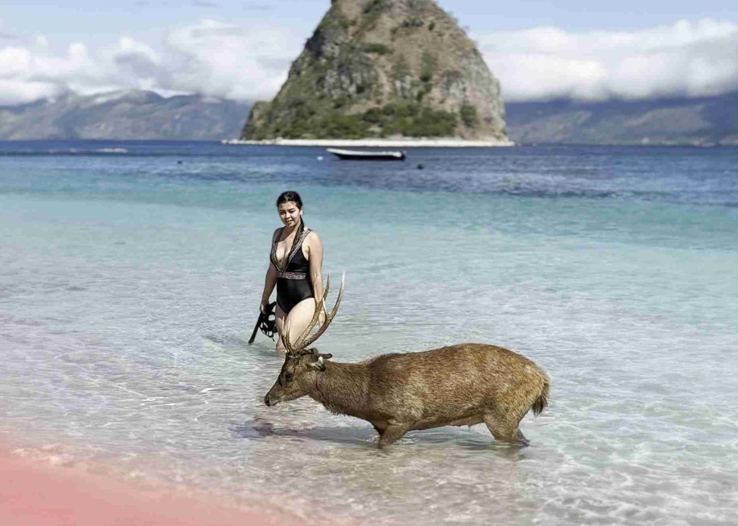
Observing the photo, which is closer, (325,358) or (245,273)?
(325,358)

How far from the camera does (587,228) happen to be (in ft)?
110

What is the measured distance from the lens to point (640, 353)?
1242cm

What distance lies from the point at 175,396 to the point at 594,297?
32.4ft

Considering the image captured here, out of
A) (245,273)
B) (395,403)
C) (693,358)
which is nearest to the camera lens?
(395,403)

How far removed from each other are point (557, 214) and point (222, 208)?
1587 cm

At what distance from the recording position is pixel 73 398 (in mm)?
9767

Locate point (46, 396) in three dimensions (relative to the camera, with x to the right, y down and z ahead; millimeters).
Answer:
(-3607, 1495, 9789)

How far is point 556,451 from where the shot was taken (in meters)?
8.20

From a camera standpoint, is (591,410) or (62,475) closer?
(62,475)

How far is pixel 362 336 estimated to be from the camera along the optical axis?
13.3 m

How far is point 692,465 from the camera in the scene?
7.91 m

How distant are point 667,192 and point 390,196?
2080cm

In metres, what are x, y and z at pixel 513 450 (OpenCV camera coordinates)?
(1.34, 1.73, 8.20)

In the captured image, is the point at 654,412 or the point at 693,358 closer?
the point at 654,412

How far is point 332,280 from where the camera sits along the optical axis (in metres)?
18.8

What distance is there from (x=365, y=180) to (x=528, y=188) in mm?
15468

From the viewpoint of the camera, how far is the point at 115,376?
35.5ft

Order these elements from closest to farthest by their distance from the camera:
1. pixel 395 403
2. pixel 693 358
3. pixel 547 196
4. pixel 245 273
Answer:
pixel 395 403 < pixel 693 358 < pixel 245 273 < pixel 547 196

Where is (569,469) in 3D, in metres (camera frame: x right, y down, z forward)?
(1.74, 1.80, 7.73)

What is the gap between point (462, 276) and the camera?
64.9ft

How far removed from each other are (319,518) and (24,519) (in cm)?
214

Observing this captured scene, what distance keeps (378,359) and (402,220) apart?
93.0 feet
